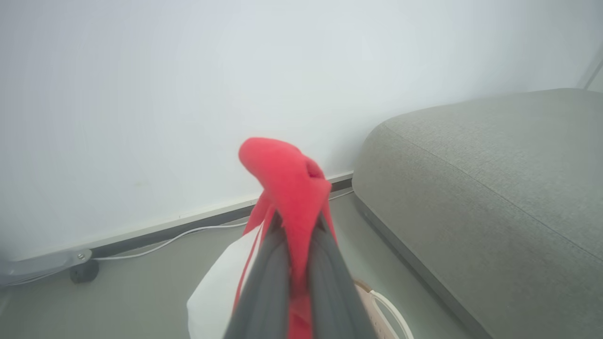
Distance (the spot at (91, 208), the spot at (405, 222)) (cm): 77.6
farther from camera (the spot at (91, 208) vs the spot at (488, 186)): spot at (91, 208)
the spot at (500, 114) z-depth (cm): 54.5
